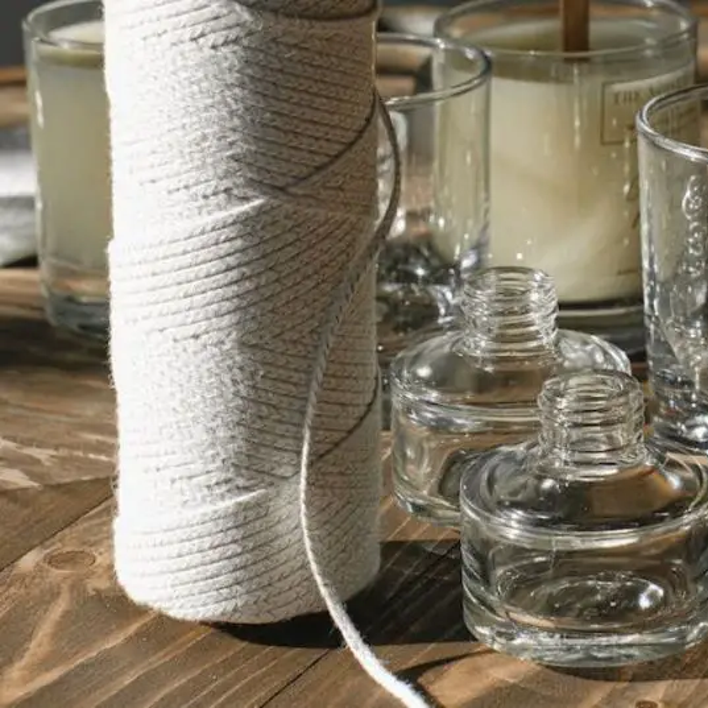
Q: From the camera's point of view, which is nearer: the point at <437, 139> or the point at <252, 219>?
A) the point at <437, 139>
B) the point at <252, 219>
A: B
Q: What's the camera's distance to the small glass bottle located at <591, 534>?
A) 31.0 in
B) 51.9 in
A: A
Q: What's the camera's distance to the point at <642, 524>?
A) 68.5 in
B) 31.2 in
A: B
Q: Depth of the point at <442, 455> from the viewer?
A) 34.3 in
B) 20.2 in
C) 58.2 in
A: A
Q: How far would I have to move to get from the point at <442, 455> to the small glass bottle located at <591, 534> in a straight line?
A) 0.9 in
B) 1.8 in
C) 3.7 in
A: C
